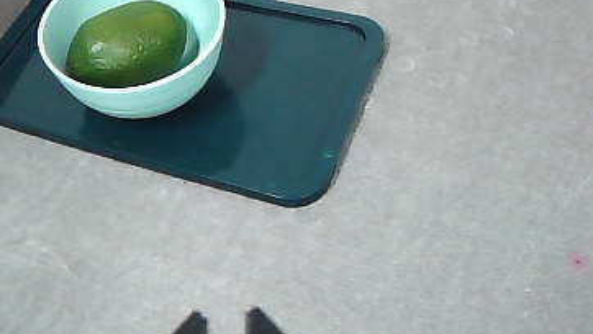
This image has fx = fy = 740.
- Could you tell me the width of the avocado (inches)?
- 2.8 inches.
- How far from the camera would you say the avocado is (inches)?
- 18.2 inches.
